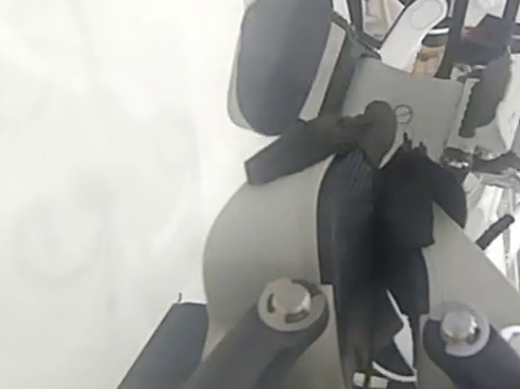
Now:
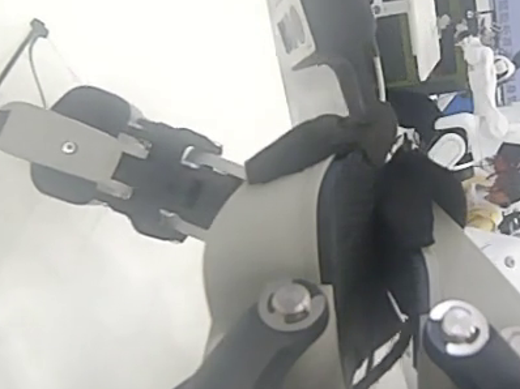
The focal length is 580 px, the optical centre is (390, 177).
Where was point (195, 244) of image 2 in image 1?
[74, 164]
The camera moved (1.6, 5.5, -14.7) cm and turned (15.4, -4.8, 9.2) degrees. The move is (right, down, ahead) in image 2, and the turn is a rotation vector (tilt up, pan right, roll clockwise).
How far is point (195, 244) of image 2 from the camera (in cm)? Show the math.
In image 1: (74, 164)
Lens distortion: small
Corrected for the turn = (74, 164) rotated by (-15.4, 4.8, -9.2) degrees = (137, 367)
Disparity in y = 367 - 244 = 123 px
Pixels from centre = 367 - 177 = 190 px
Depth = (focal length × move down - pixels from centre × move ahead) / disparity = (580 × 5.5 - 190 × (-14.7)) / 123 = (3190 - (-2793)) / 123 = 5983 / 123 = 48.6 cm
